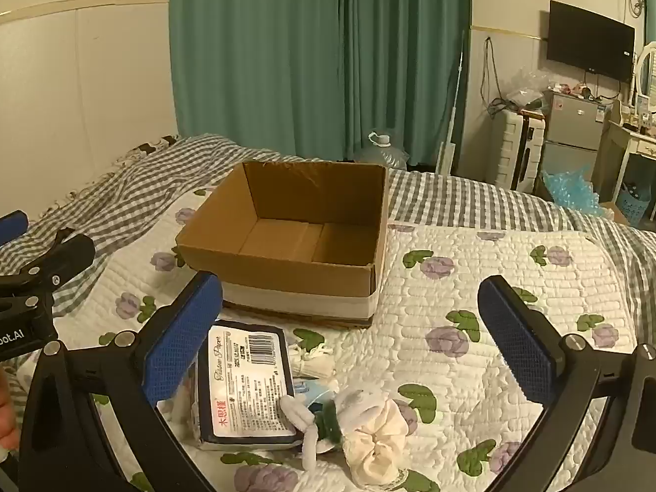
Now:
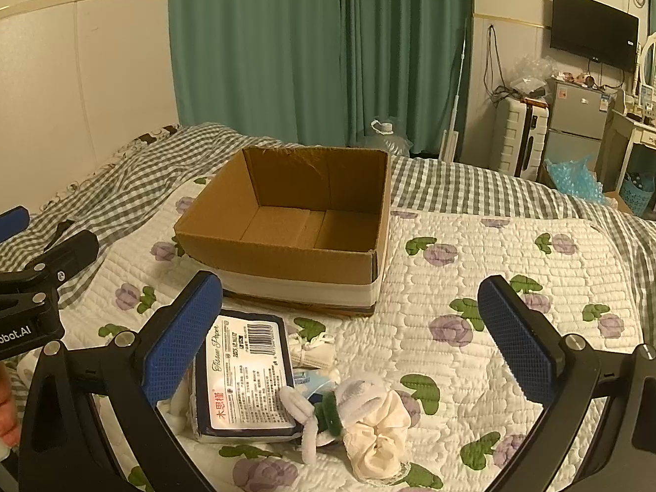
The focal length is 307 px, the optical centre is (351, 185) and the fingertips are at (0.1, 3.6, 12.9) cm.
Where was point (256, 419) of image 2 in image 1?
[257, 427]
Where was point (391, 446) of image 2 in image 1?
[389, 453]
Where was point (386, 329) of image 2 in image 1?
[383, 340]
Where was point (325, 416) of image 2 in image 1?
[325, 424]
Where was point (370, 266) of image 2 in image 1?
[369, 279]
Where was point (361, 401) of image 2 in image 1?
[360, 410]
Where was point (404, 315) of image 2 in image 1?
[401, 326]
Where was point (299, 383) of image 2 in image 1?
[299, 392]
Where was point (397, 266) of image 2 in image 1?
[394, 278]
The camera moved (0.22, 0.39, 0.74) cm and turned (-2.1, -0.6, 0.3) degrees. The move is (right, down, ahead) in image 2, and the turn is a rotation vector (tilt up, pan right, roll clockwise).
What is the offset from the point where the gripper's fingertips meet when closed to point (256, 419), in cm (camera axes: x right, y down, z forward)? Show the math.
In image 1: (257, 427)
Lens distortion: too large to triangulate
Depth by eye ≈ 16.8 cm
Right of the camera ≈ -7.0 cm
Down from the camera ≈ 17.2 cm
From the fingertips = (right, down, depth) - fingertips = (-7.0, 17.2, 16.8) - (0.1, 3.6, 12.9) = (-7.1, 13.6, 3.9) cm
Is that point where the fingertips would close? no
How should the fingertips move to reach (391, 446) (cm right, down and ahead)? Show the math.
In image 1: (389, 453)
Lens distortion: too large to triangulate
Depth by eye ≈ 16.5 cm
Right of the camera ≈ 3.0 cm
Down from the camera ≈ 19.4 cm
From the fingertips = (right, down, depth) - fingertips = (3.0, 19.4, 16.5) - (0.1, 3.6, 12.9) = (2.9, 15.8, 3.6) cm
Is that point where the fingertips would close? no
